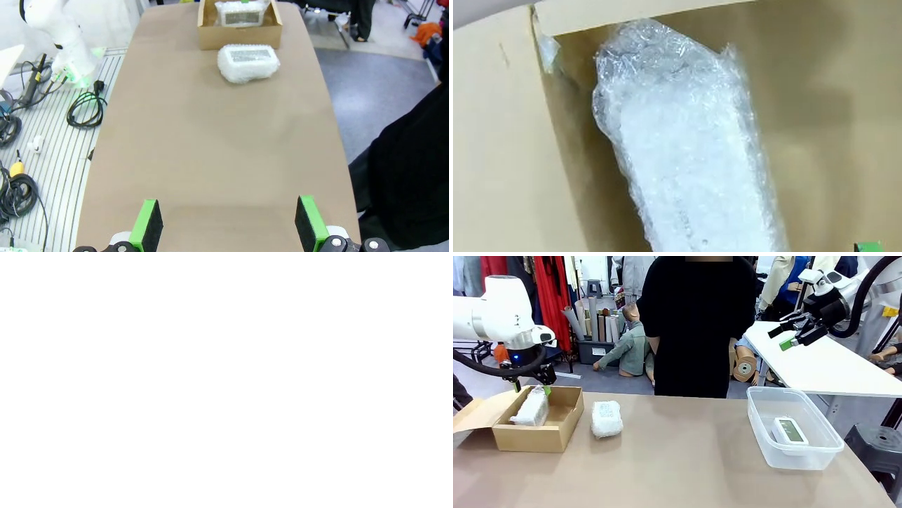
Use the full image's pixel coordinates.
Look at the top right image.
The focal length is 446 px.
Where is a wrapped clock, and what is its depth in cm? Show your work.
Pixel: (694, 204)
Endpoints: (637, 214), (771, 181)
Span in pixels = √((771 − 637)² + (214 − 181)²) = 138 px
Actual span ≈ 5.8 cm
Depth = focal length × actual span ÷ span in pixels = 446 × 5.8 ÷ 138 = 18.7 cm
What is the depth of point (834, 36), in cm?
23.1
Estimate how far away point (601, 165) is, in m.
0.195
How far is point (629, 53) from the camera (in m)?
0.151
